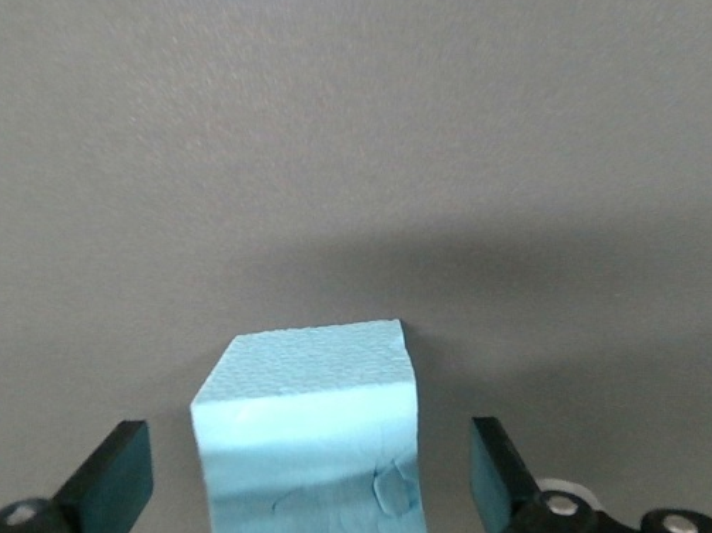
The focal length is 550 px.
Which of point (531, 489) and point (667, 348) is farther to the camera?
point (667, 348)

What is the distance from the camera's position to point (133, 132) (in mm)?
186

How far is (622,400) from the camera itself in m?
0.198

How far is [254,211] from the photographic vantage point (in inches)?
7.46

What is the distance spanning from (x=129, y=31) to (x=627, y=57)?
0.547 feet

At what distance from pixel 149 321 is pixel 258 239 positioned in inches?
1.97

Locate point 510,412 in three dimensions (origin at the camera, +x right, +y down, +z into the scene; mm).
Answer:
(56, 52, 200)

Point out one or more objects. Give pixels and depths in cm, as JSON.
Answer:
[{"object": "blue block", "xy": [316, 470], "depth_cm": 13.4}]

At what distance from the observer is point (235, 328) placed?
7.74 inches

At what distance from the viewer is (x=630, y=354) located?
7.70 inches

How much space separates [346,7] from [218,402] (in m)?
0.130

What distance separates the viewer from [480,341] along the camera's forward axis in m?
0.196

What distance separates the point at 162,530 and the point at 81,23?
0.187m

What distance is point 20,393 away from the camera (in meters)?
0.202

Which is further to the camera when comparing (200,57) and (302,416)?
(200,57)

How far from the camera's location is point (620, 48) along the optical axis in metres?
0.179

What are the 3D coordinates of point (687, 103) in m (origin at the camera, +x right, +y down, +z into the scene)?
(0.110, -0.054, 0.181)
